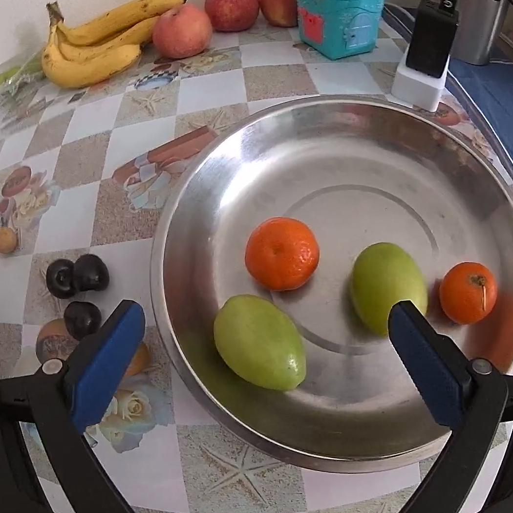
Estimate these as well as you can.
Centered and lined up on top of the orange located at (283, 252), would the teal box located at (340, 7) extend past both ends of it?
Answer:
yes
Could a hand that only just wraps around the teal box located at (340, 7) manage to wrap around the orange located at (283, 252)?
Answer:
yes
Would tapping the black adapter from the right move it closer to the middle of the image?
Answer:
yes
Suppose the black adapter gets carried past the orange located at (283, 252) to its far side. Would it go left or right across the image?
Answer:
left
